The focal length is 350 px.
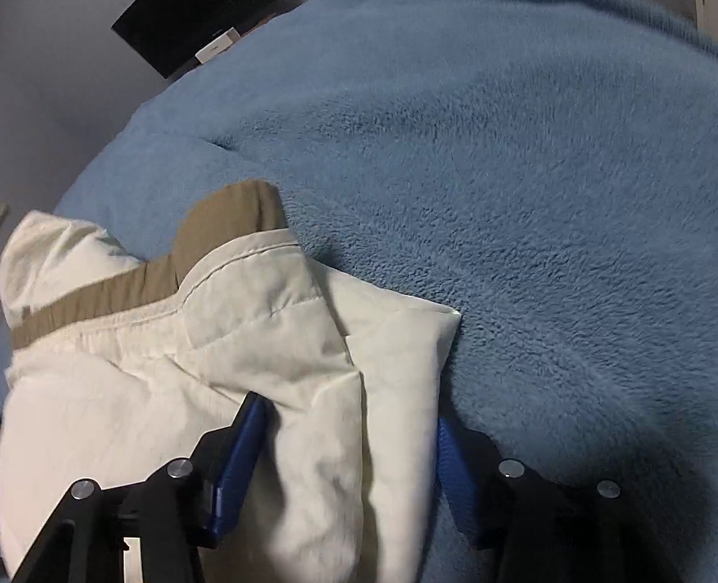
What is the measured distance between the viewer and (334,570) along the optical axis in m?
0.075

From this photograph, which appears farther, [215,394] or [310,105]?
[310,105]

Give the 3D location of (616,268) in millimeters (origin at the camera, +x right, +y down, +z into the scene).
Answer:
(70, -8, 76)

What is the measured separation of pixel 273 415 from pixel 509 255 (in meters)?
0.090

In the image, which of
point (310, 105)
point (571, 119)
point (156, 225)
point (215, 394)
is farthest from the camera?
point (156, 225)

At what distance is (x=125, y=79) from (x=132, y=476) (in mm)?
2034

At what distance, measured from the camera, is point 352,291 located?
0.394ft

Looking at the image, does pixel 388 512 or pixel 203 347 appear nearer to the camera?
pixel 388 512

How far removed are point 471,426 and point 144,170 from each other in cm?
47.5

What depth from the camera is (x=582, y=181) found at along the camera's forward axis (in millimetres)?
89

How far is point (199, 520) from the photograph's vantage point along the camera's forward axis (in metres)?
0.058

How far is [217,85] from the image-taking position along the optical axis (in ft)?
1.286

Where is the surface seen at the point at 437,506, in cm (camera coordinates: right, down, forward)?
(2.4, 6.3, 8.7)

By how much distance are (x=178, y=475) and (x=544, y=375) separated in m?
0.094

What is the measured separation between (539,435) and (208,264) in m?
0.115

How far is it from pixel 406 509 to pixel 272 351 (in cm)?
6.3

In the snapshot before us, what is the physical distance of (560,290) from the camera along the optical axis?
3.33 inches

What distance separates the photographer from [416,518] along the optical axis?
83mm

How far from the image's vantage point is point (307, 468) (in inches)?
3.66

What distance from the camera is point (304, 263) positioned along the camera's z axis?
0.388 ft

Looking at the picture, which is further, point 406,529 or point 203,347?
point 203,347

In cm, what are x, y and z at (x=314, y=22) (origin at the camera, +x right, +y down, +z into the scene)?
(-4.9, -31.7, 31.7)

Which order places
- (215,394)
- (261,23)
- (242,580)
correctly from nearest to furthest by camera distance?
(242,580)
(215,394)
(261,23)
